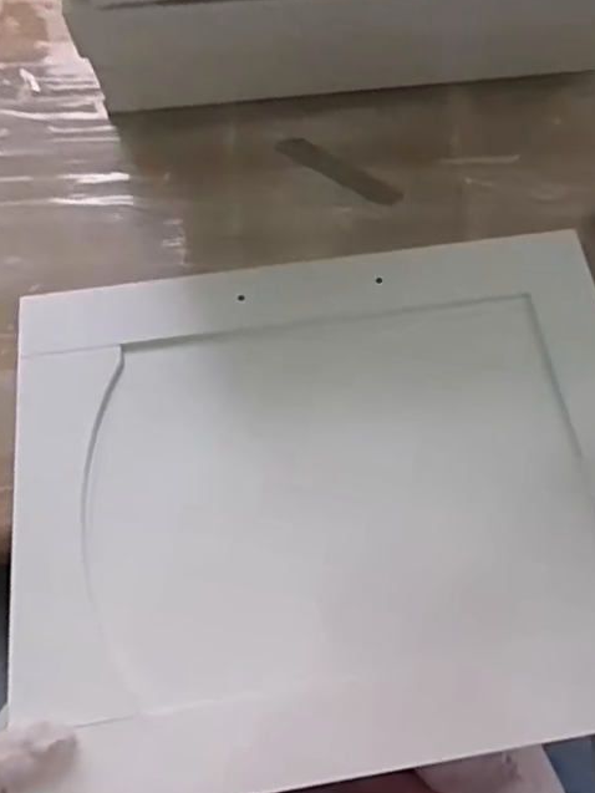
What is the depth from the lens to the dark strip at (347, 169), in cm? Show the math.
Opposite edges: (280, 141), (398, 202)
Physical span parallel to the image plane: about 10.1 cm
Apparent span = sqrt((398 - 280)^2 + (202 - 141)^2) = 133 px
Focal length: about 690 px
Distance from the camera = focal length * physical span / apparent span = 690 * 10.1 / 133 = 52.4 cm
